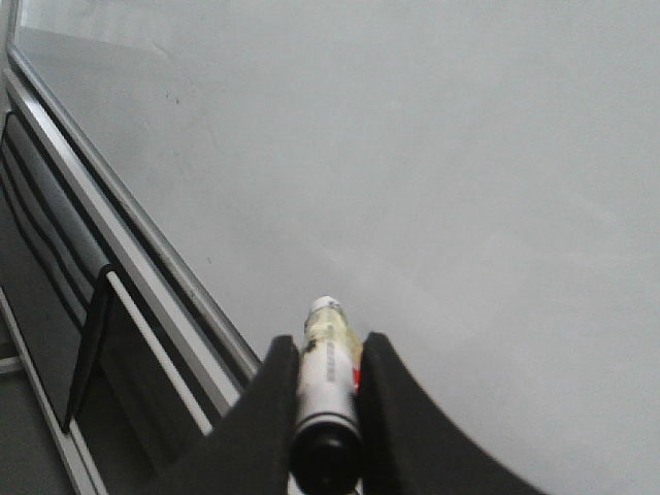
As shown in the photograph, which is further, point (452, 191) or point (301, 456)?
point (452, 191)

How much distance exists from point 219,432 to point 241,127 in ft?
1.070

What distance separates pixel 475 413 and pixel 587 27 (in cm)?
18.8

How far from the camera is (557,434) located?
0.235 metres

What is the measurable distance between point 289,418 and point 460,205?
197mm

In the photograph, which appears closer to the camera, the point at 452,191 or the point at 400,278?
the point at 452,191

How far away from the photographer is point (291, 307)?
356 mm

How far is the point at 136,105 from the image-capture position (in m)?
0.488

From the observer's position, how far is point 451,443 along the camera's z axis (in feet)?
0.229

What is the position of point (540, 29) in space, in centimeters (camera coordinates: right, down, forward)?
(9.2, -9.2, 22.6)

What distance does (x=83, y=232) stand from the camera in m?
0.595

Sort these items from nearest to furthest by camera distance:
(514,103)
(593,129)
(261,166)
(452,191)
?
(593,129), (514,103), (452,191), (261,166)

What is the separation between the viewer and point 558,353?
232 millimetres

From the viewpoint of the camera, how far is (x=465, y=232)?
259 millimetres

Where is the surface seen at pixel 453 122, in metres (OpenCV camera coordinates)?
(0.061, -0.059, 0.259)

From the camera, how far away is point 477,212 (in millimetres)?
253

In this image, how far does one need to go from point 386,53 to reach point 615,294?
0.558 ft

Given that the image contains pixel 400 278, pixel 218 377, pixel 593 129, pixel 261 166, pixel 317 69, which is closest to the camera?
pixel 593 129

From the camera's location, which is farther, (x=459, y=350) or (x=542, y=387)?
(x=459, y=350)

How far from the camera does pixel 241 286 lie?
0.394 m

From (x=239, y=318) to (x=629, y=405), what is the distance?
0.271 metres

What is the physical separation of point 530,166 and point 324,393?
0.171 m

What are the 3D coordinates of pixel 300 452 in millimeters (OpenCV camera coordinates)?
(-6, 39, 92)
